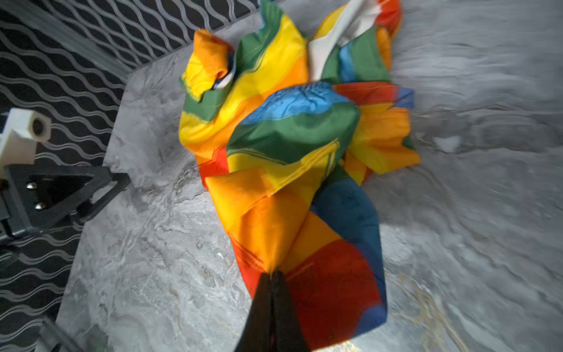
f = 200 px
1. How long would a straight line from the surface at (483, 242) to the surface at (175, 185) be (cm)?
46.2 centimeters
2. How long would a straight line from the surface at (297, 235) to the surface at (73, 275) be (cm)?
72.1 centimeters
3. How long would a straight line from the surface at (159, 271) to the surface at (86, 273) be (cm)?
29.0 centimeters
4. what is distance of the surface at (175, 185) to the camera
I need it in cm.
41.4 centimeters
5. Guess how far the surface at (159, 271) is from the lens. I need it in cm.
37.5 centimeters
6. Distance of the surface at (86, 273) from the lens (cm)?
49.7 centimeters
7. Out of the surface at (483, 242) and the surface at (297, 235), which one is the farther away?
the surface at (483, 242)
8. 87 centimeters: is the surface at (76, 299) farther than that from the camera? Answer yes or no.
no
